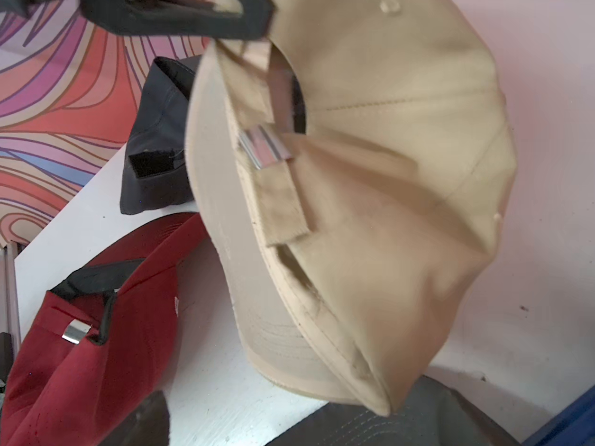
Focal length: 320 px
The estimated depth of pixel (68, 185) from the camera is 0.609m.
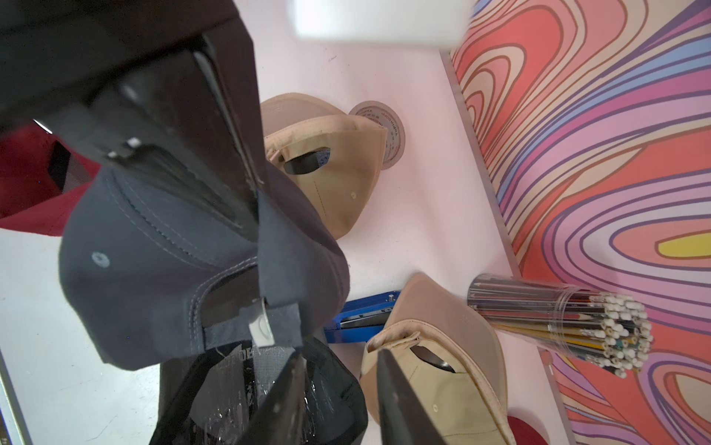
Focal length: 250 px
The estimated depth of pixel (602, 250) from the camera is 0.367m.
